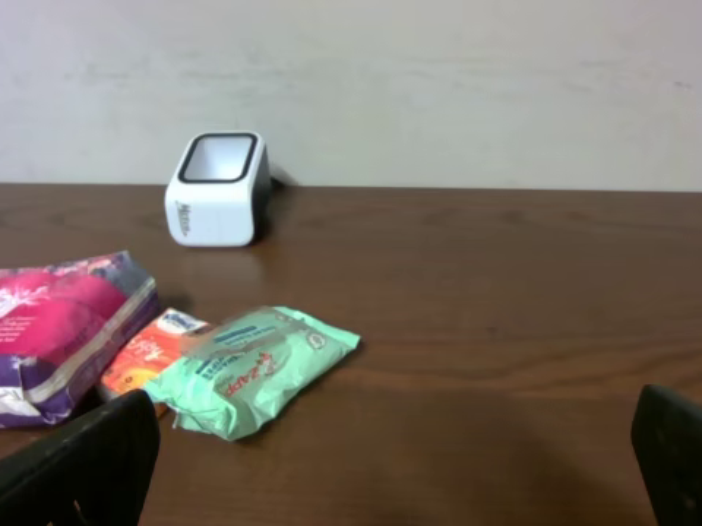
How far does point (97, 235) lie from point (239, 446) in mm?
353

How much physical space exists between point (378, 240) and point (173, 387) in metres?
0.264

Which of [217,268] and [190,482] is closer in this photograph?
[190,482]

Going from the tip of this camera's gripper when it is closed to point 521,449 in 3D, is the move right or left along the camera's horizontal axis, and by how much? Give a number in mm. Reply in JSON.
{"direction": "right", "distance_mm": 93}

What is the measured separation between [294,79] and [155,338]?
345mm

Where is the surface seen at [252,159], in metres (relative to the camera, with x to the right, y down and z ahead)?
(-0.100, -0.106, 0.494)

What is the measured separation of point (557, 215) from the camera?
51.4 cm

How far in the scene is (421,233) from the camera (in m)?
0.501

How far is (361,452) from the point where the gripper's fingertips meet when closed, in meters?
0.202

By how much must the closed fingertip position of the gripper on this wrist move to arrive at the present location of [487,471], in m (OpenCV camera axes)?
(0.070, 0.083, 0.167)

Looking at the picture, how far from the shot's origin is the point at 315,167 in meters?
0.603

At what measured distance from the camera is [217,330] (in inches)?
13.02

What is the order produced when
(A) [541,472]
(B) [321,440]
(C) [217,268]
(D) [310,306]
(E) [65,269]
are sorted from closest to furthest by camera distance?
(A) [541,472] → (B) [321,440] → (E) [65,269] → (D) [310,306] → (C) [217,268]

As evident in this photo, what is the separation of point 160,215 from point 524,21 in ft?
1.506

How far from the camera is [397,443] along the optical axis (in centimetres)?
28.4

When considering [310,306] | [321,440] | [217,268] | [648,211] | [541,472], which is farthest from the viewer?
[648,211]

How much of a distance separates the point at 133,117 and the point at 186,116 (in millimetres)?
68

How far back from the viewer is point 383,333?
0.370 m

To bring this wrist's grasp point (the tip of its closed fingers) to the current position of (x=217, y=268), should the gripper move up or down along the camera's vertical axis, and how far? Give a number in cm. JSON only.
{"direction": "up", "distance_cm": 3.0}

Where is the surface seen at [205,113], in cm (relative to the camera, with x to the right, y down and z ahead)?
(-17.5, -18.2, 58.8)

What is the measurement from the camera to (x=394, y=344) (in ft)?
1.177

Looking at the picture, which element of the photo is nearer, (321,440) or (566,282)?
(321,440)

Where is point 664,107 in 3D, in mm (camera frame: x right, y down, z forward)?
(352, -175, 502)

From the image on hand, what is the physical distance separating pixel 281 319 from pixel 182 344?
68 millimetres

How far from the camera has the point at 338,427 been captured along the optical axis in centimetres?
29.7

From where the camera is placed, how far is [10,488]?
0.064 m

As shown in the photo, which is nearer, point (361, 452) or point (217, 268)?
point (361, 452)
